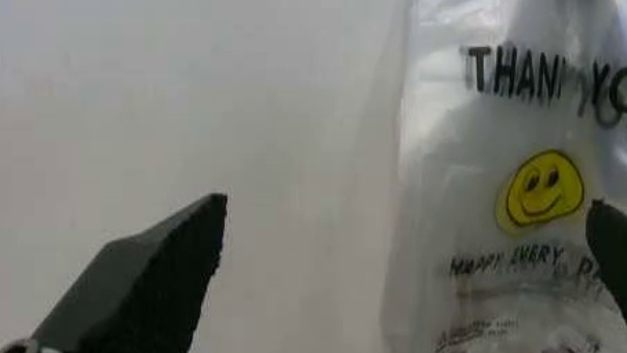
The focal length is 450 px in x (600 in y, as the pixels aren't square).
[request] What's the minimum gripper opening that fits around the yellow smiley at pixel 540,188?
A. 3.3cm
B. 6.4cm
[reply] B.
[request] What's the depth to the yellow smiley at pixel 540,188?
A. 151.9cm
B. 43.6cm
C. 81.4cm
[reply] B.
